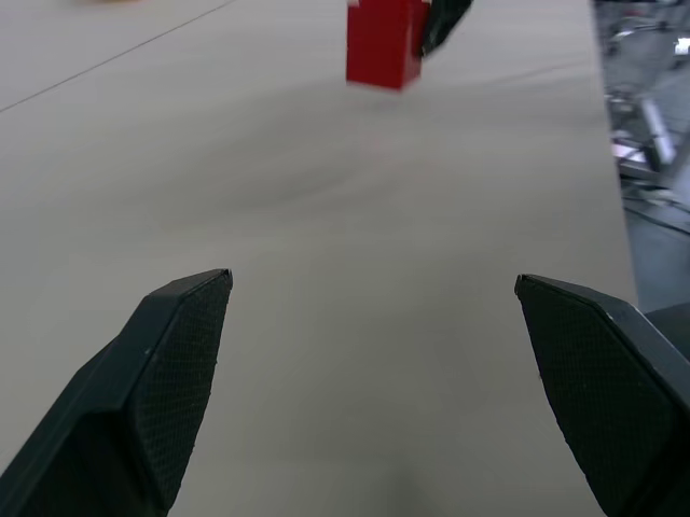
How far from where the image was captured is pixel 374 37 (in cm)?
22.2

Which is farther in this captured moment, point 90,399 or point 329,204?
point 329,204

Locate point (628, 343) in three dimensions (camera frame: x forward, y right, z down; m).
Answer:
(0.066, 0.044, 0.013)

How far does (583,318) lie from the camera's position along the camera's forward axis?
75 mm

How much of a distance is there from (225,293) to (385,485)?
0.189ft

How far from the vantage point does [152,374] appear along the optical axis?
2.43 inches

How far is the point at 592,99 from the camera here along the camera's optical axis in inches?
11.04

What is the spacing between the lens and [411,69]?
23.5 centimetres

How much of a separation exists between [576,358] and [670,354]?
0.050ft

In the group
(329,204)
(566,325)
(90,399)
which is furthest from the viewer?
(329,204)

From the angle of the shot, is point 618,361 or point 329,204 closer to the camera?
point 618,361

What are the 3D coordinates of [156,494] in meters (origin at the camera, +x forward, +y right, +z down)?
(0.064, -0.029, 0.036)

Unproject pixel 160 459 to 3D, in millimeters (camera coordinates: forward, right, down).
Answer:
(63, -28, 30)

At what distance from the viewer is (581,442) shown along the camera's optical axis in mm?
75

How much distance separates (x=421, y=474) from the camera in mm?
97

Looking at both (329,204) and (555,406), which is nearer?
(555,406)

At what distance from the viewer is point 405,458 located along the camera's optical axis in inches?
4.03

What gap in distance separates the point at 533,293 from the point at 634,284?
0.087 m

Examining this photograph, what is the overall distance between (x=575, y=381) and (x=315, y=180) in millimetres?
169

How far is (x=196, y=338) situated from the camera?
7.7 cm

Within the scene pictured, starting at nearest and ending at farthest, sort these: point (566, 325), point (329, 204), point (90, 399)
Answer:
point (90, 399)
point (566, 325)
point (329, 204)

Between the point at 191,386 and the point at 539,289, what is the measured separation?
7.3 centimetres
